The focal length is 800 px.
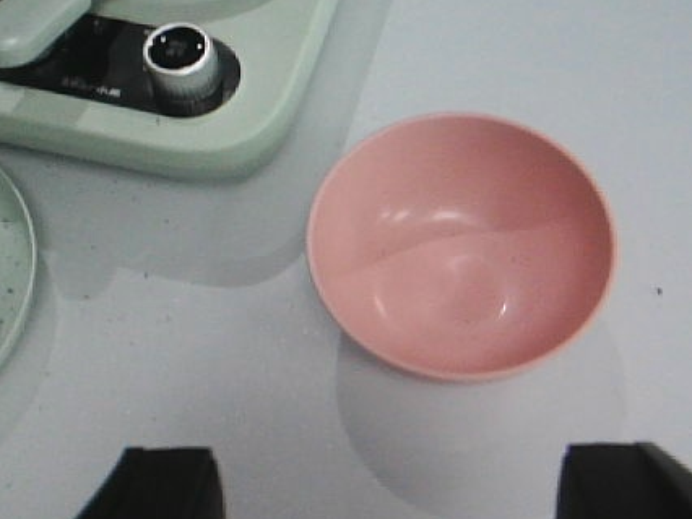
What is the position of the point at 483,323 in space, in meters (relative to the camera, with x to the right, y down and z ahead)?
(0.066, 0.031, 0.380)

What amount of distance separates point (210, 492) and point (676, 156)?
0.386 meters

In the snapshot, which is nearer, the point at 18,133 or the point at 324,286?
the point at 324,286

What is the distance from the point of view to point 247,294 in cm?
40.5

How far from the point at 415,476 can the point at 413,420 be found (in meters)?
0.026

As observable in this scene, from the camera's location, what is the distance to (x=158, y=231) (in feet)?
1.388

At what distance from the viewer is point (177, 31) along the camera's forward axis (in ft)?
1.242

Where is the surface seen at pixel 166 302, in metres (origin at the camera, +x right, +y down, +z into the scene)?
(-0.090, 0.022, 0.404)

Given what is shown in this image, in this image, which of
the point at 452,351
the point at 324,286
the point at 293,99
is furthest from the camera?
the point at 293,99

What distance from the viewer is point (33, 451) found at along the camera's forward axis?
1.220 ft

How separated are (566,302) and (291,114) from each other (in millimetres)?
161

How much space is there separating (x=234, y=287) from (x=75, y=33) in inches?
5.78

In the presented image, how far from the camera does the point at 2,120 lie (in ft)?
1.285

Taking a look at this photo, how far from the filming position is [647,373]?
0.376 meters

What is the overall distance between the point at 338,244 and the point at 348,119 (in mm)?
113

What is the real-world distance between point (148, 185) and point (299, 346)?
0.125 m

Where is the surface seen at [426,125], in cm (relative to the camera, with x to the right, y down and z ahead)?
(3.7, -6.2, 37.0)

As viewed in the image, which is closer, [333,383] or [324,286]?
[324,286]

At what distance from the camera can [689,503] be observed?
0.092m

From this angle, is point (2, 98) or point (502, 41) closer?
point (2, 98)

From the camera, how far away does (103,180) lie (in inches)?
17.23

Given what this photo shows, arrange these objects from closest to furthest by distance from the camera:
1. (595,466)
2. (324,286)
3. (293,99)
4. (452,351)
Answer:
(595,466) < (324,286) < (452,351) < (293,99)

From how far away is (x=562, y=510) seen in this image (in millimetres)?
109
